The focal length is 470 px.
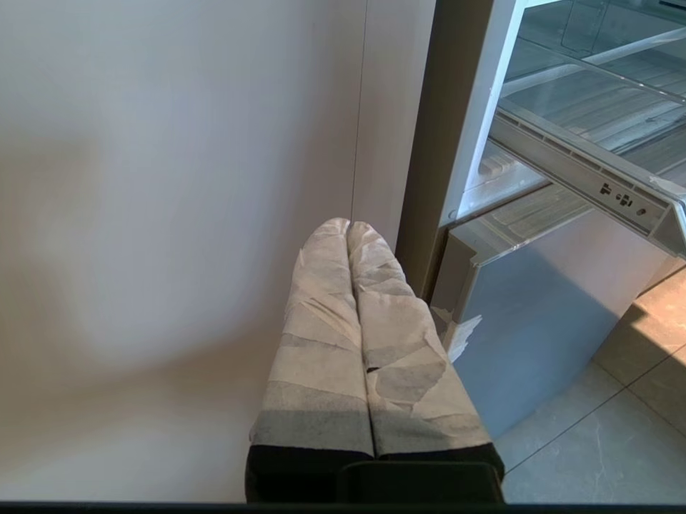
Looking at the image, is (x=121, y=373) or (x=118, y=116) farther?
(x=121, y=373)

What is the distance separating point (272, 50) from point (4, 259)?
213 millimetres

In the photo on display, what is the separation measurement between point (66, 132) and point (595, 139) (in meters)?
0.574

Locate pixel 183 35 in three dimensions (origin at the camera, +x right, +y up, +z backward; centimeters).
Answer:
(-9.1, 12.7, -25.8)

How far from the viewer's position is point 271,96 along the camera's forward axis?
0.314m

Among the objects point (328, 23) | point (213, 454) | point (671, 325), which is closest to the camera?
point (328, 23)

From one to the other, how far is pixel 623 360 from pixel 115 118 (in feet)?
4.789

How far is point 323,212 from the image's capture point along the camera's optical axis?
0.416 m

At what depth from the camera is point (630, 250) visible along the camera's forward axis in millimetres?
758

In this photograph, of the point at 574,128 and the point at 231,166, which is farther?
the point at 574,128

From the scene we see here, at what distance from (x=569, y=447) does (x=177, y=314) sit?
110.4 centimetres

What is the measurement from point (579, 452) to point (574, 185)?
0.931 metres

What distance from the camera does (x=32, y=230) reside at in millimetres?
267

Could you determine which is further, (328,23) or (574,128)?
(574,128)

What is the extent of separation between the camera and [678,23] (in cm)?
67.3

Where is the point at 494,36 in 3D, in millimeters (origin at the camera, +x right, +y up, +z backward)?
(122, 179, -386)

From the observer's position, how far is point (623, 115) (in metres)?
0.627

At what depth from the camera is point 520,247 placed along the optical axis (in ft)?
1.663

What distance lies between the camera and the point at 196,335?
0.408 meters

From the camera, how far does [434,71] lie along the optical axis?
0.420m

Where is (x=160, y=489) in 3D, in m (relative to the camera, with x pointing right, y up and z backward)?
(-0.218, -0.278, -0.530)

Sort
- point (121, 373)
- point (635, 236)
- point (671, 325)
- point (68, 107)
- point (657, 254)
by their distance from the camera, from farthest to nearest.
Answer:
1. point (671, 325)
2. point (657, 254)
3. point (635, 236)
4. point (121, 373)
5. point (68, 107)

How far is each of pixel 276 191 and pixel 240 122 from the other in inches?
2.76
